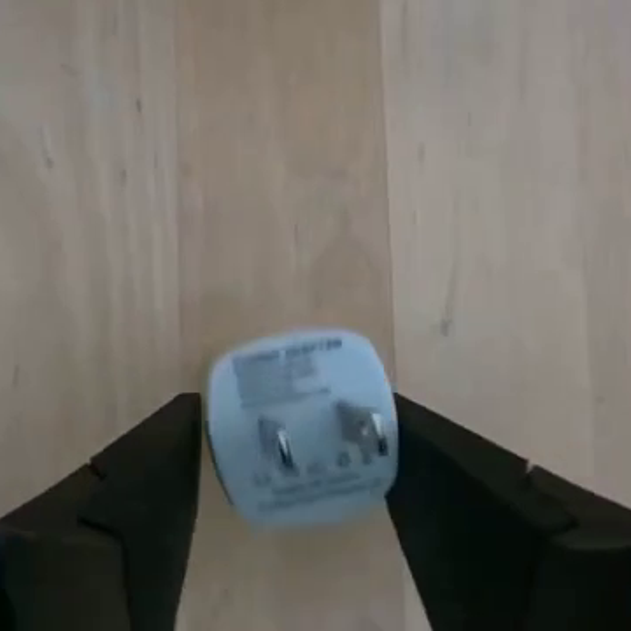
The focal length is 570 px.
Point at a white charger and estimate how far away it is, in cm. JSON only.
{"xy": [302, 412], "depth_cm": 8.7}
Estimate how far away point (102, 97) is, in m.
0.123
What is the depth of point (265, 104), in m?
0.126
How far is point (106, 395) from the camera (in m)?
0.118
